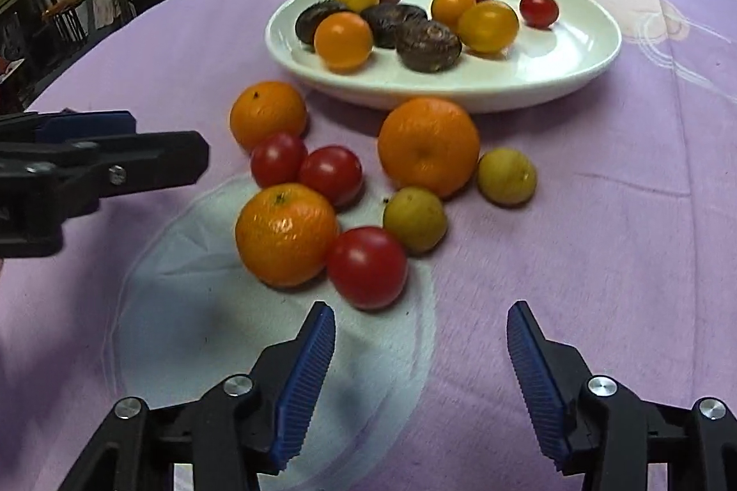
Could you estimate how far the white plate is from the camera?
9.6 in
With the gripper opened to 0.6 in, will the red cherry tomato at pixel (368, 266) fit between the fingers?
No
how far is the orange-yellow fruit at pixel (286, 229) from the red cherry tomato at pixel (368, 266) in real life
1.3 in
